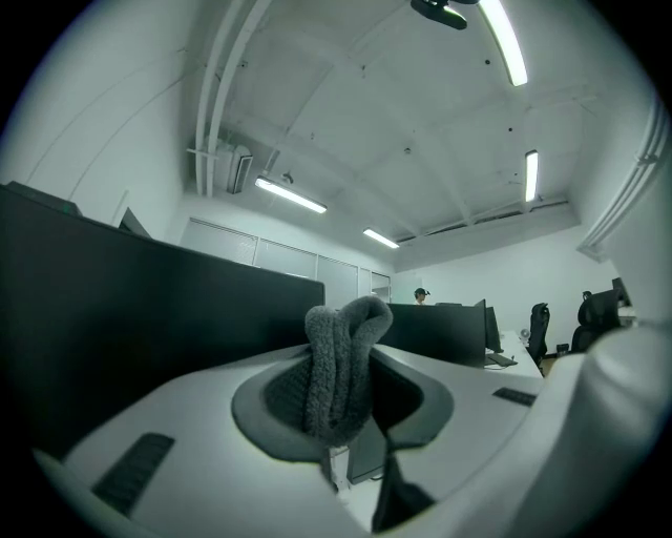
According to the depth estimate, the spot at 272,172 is 2.66 metres from the camera.
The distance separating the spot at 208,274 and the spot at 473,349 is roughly 0.59 metres.
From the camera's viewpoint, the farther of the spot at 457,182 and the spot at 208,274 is the spot at 457,182.
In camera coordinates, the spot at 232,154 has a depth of 1.67 metres.
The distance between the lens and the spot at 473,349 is 0.35 metres.
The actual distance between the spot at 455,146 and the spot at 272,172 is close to 3.18 metres.
